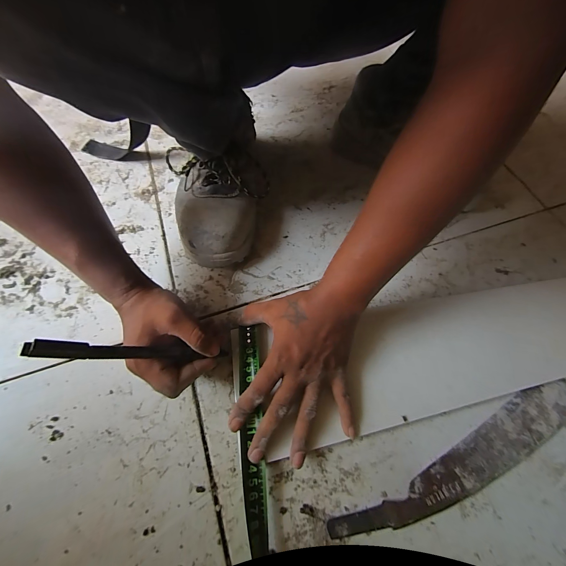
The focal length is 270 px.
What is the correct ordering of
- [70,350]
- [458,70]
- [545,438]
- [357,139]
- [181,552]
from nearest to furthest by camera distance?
[458,70] < [70,350] < [181,552] < [545,438] < [357,139]

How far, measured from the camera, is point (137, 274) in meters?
0.285

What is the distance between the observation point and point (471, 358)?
1.086 ft

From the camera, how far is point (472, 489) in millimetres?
271

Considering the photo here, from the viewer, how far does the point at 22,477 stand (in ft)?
0.904

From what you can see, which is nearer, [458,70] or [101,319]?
[458,70]

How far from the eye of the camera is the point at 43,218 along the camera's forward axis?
23.8 centimetres

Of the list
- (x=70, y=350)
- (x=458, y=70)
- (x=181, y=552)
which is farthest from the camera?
(x=181, y=552)

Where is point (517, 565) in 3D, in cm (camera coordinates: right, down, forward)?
(21.3, 25.4, 25.1)

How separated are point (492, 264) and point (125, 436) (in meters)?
0.510

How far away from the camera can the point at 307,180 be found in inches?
17.70

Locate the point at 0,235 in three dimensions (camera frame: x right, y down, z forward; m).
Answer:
(-0.382, -0.067, 0.384)

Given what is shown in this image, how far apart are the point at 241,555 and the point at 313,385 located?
0.155 metres

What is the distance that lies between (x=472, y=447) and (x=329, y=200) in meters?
0.357

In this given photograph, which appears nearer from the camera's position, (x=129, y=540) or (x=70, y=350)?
(x=70, y=350)

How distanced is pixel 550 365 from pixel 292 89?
65.0 cm

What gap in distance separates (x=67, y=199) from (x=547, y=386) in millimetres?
546

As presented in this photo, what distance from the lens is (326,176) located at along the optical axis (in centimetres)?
45.5

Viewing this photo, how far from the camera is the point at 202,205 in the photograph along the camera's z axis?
0.341 metres

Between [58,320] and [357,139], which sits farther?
[357,139]

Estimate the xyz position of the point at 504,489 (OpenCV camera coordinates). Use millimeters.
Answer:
(223, 205, 275)

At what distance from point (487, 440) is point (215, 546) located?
11.28 inches

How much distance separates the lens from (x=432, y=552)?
0.255 metres
